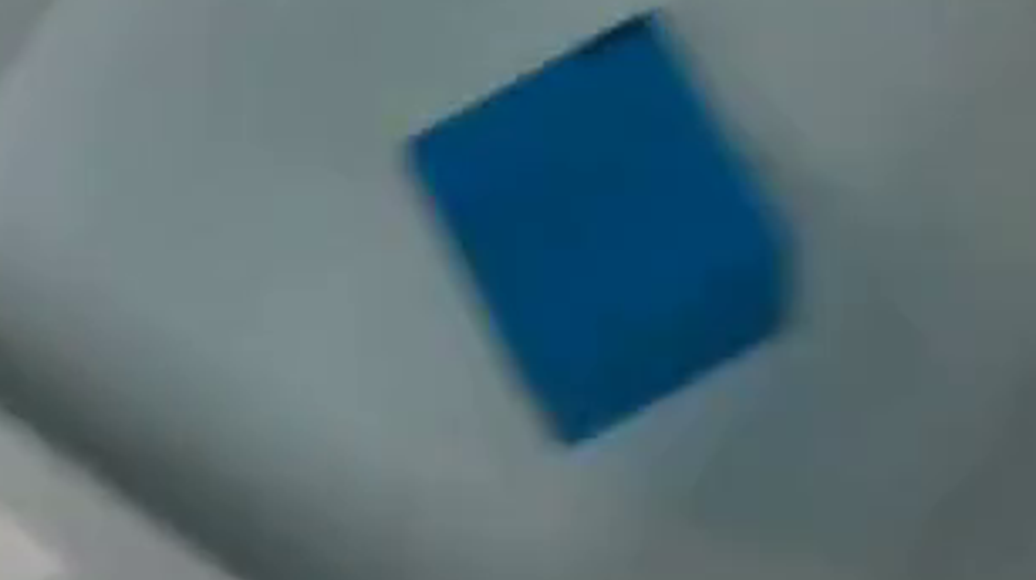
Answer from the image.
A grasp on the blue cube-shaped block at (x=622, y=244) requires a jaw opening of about 4.7 cm.
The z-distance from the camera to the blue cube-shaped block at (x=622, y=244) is 33.2 cm.
